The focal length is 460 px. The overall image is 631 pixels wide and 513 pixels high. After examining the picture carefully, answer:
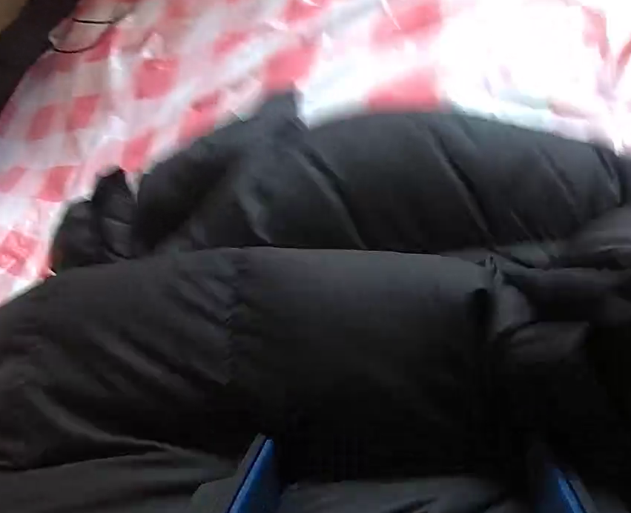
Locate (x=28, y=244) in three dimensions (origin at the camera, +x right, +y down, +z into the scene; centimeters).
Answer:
(-37.0, -3.0, 50.2)

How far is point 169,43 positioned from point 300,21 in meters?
0.210

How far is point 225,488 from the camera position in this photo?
8.5cm

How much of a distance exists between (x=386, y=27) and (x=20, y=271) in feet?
1.584

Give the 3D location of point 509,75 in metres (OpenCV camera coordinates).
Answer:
(0.096, -0.098, 0.211)

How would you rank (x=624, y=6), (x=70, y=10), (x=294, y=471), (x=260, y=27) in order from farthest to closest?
(x=70, y=10), (x=260, y=27), (x=624, y=6), (x=294, y=471)

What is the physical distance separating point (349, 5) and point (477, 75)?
18.9cm

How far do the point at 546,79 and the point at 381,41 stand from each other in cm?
13.7

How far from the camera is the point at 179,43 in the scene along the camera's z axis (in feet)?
1.639

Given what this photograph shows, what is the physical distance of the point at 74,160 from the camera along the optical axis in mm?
547

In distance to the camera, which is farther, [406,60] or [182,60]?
[182,60]

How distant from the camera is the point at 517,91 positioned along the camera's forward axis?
0.203m

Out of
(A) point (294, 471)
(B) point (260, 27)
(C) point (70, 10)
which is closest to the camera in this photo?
(A) point (294, 471)

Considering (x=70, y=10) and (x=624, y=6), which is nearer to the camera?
(x=624, y=6)

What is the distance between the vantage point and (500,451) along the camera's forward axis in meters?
0.100

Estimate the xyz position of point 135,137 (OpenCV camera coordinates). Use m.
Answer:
(-0.210, -0.140, 0.488)

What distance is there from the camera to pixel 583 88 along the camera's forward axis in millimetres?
183

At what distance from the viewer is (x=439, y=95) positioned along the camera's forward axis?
0.231 m

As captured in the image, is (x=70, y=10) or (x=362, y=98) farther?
(x=70, y=10)

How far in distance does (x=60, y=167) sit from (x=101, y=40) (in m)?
0.201

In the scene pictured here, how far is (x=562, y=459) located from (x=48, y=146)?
705mm

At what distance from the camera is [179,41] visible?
0.500 meters

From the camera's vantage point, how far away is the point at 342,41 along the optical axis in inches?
12.95
